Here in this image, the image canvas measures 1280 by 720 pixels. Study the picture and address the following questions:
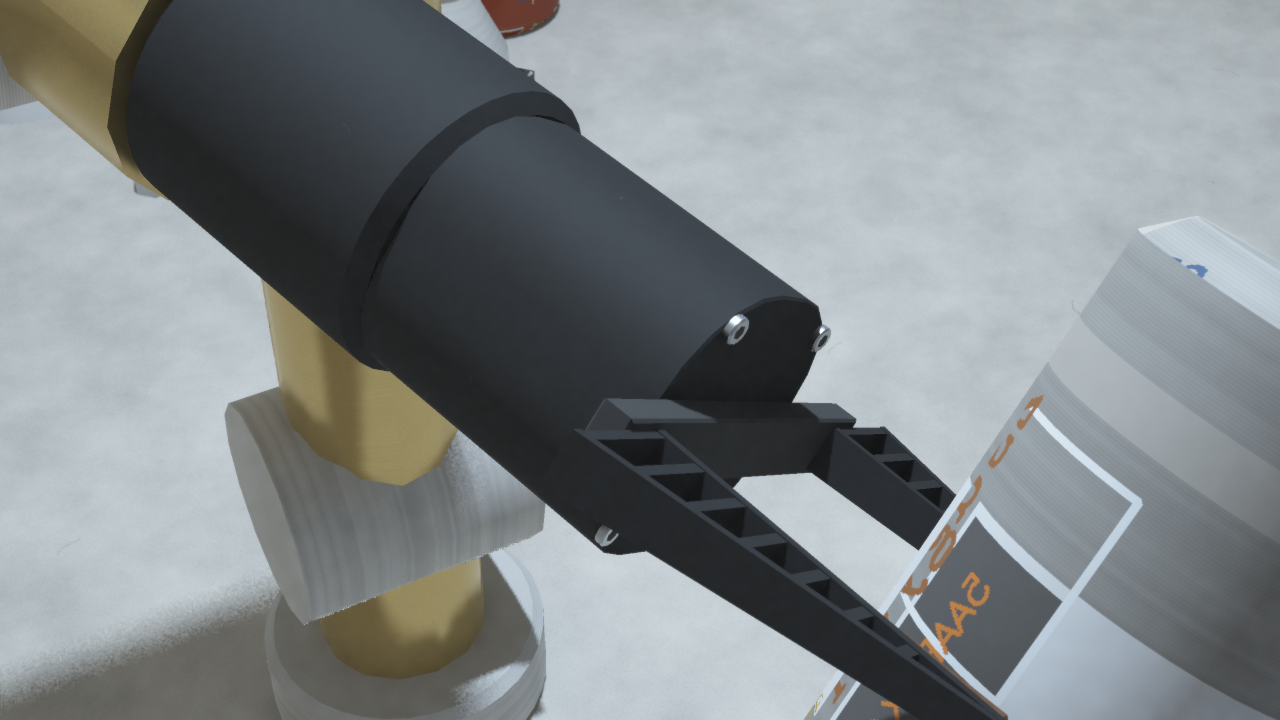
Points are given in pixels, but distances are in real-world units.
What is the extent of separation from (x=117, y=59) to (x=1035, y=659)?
7.57 inches

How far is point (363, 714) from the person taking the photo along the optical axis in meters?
0.669

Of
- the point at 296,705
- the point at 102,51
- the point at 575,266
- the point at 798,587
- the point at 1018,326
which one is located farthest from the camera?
the point at 1018,326

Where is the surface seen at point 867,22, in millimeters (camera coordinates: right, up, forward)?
(137, 204, 1104)

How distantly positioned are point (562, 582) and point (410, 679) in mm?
102

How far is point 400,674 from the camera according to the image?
679 mm

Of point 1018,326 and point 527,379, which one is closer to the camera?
point 527,379

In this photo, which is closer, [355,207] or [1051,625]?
[1051,625]

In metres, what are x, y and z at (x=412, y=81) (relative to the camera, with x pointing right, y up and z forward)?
(-0.039, 0.047, 0.309)

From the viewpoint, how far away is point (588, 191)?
0.980 ft

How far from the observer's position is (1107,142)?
100.6 cm

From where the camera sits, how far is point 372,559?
0.618 metres

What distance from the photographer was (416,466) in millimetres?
614

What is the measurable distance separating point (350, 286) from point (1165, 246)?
134 millimetres

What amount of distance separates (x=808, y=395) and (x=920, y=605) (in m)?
0.589

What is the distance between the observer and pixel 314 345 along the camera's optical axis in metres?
0.573

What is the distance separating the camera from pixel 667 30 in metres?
1.098

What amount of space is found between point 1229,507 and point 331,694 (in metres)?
0.491

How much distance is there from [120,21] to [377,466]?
29.7 cm

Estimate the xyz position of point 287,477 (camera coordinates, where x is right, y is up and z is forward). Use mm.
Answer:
(-116, -39, 604)

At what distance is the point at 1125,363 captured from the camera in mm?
246

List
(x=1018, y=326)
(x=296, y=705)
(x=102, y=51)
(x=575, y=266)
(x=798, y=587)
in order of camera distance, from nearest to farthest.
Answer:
(x=798, y=587) < (x=575, y=266) < (x=102, y=51) < (x=296, y=705) < (x=1018, y=326)

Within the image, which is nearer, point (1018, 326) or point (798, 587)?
point (798, 587)
